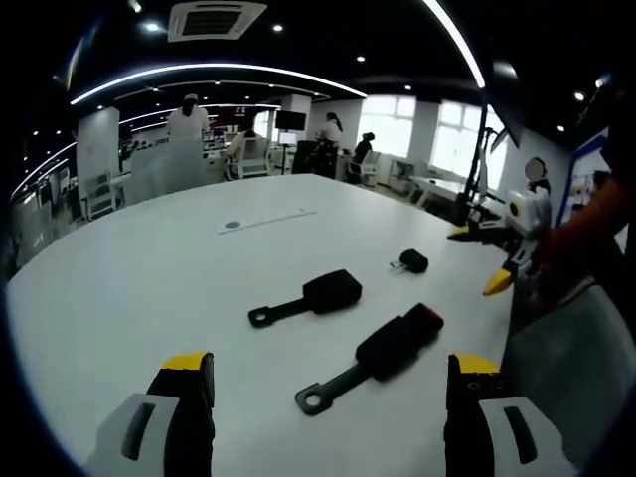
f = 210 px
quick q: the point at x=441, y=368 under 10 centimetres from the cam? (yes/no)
no
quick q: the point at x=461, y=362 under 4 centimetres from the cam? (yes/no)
no
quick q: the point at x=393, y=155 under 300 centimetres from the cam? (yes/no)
no
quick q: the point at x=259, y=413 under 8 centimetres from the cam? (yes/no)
no
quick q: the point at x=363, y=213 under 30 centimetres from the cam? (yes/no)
no
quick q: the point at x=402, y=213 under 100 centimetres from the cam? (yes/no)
yes
